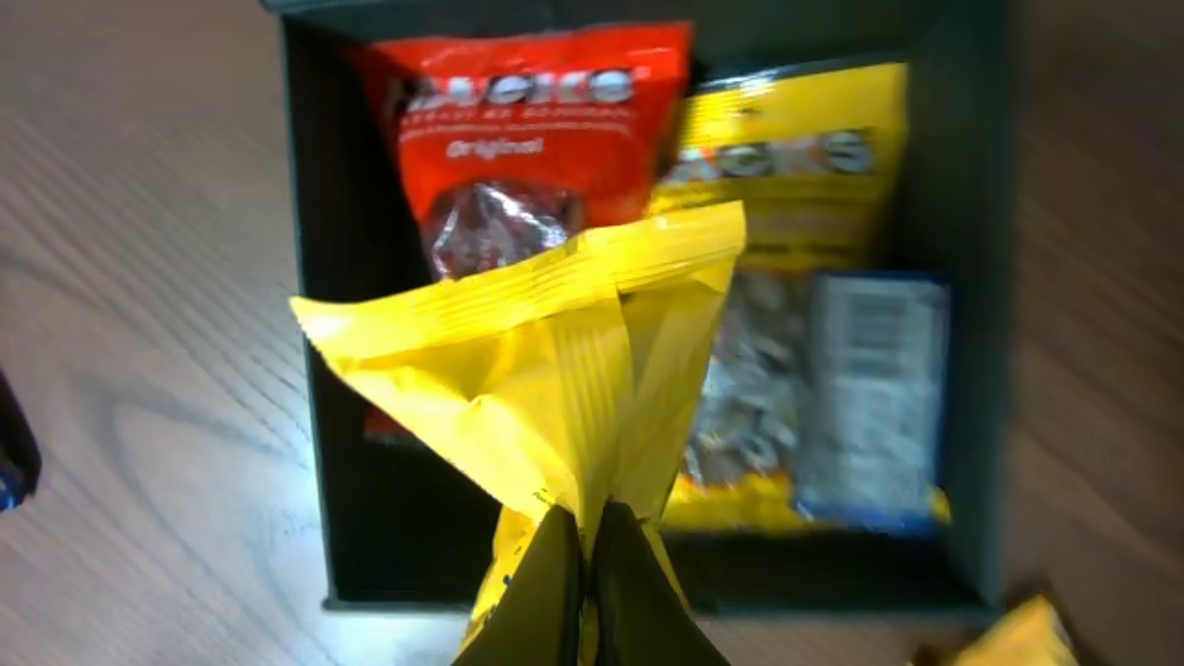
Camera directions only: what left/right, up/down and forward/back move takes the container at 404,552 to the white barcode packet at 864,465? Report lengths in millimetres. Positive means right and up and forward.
[+146, +40, -40]
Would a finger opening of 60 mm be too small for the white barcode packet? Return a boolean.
False
